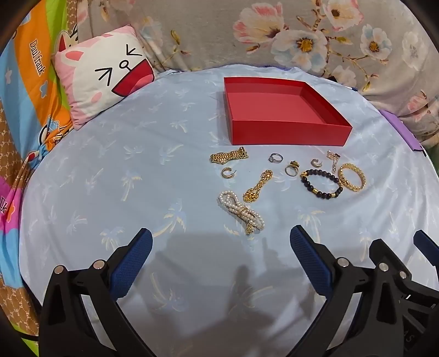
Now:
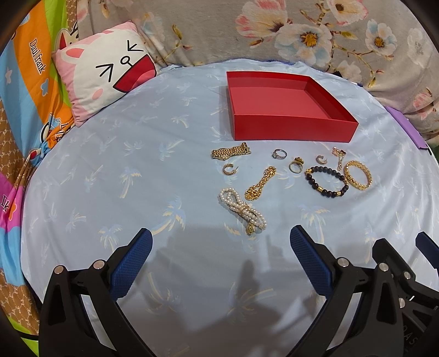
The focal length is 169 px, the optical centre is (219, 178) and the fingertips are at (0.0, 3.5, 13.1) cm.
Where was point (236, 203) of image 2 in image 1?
[235, 204]
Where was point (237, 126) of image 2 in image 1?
[234, 131]
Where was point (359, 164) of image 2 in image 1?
[353, 166]
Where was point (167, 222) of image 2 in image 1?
[168, 224]
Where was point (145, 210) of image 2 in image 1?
[147, 212]
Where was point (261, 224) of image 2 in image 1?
[259, 224]
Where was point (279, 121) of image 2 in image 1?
[276, 126]
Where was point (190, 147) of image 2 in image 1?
[189, 152]
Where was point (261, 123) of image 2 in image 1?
[259, 129]
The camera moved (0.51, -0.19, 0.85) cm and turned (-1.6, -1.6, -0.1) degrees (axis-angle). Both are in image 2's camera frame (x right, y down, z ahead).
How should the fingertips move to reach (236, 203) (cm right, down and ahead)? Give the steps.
Same point in image 1: (235, 204)
Lens distortion: small
With the camera's turn undone = (235, 204) rotated by (1.6, 1.6, 0.1) degrees = (240, 199)
Disparity in x = 240 - 236 = 4 px, too small to triangulate
Depth ~ 19.7 cm
Right of the camera = (x - centre x) * depth / focal length = (236 - 219) * 19.7 / 169 = 2.0 cm
Down from the camera = (y - centre y) * depth / focal length = (203 - 178) * 19.7 / 169 = 2.9 cm
From the fingertips = (right, down, depth) - fingertips = (2.0, 2.9, 19.7) - (0.0, 3.5, 13.1) = (2.0, -0.6, 6.6) cm
If I closed now, would that point be between the fingertips? no
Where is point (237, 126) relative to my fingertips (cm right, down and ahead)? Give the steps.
Same point in image 1: (234, 131)
Lens distortion: small
With the camera's turn undone = (234, 131) rotated by (1.6, 1.6, 0.1) degrees = (239, 126)
Disparity in x = 239 - 237 = 2 px, too small to triangulate
Depth ~ 24.7 cm
Right of the camera ~ 2.7 cm
Down from the camera ~ -7.8 cm
From the fingertips = (right, down, depth) - fingertips = (2.7, -7.8, 24.7) - (0.0, 3.5, 13.1) = (2.7, -11.3, 11.6) cm
If I closed now, would that point be between the fingertips? no
